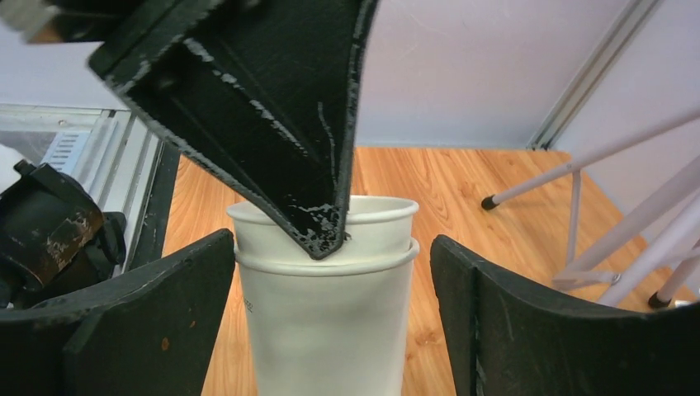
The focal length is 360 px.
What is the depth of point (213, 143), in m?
0.10
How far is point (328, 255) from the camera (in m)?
0.13
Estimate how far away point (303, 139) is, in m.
0.10
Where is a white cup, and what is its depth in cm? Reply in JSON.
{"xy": [327, 305], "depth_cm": 13.6}
